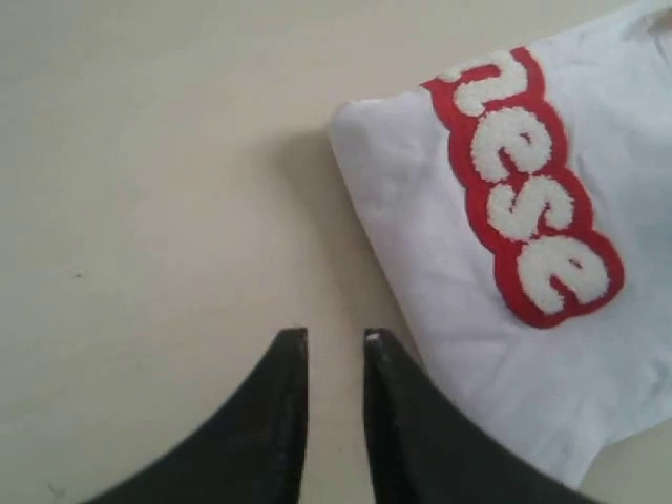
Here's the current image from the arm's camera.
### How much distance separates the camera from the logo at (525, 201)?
11.0 inches

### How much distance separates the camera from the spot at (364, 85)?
12.9 inches

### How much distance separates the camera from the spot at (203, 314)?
11.4 inches

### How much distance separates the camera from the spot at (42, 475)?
10.4 inches

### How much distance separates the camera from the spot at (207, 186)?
12.1 inches

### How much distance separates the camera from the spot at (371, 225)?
11.3 inches

